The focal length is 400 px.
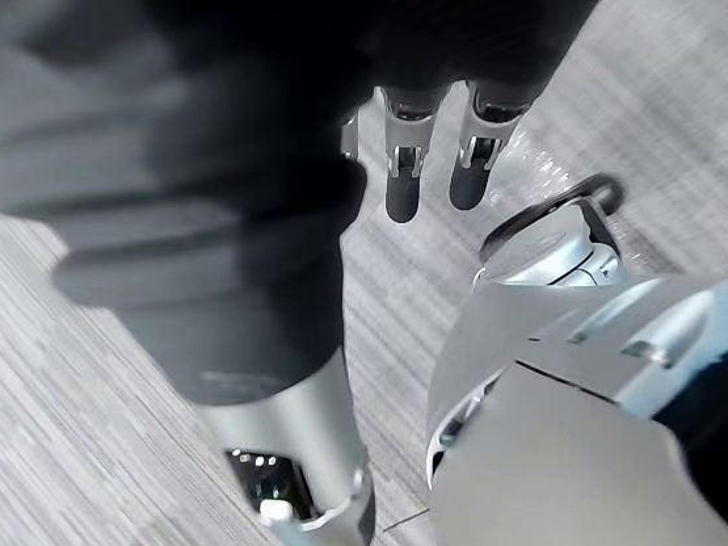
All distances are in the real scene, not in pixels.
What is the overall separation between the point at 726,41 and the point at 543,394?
0.625 m

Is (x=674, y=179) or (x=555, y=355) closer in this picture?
(x=555, y=355)

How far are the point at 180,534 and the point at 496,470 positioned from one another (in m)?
1.209

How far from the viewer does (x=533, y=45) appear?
6.7 centimetres

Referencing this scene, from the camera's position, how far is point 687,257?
547 millimetres

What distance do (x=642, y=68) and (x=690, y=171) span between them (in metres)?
0.154

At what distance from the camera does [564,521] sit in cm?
11.1

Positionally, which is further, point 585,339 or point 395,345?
point 395,345

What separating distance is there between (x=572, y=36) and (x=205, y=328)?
0.083 meters

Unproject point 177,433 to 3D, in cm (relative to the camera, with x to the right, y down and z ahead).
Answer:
(-42.9, 37.2, 92.2)

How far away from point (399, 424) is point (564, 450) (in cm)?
68.3

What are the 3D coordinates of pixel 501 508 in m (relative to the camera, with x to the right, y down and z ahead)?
(0.047, 0.081, 0.133)

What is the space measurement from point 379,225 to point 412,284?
11.6cm

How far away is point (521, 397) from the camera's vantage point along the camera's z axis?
0.158m

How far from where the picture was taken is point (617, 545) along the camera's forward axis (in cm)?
9.5

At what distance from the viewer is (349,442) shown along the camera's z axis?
0.088 meters

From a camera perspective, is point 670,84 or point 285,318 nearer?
point 285,318

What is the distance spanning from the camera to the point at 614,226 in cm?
56.5

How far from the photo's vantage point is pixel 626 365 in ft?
0.415

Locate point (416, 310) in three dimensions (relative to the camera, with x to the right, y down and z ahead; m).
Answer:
(0.094, 0.066, 0.692)

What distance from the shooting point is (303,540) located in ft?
0.307

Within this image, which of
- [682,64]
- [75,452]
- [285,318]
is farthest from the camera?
[75,452]

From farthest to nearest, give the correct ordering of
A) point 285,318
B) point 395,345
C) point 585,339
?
point 395,345
point 585,339
point 285,318
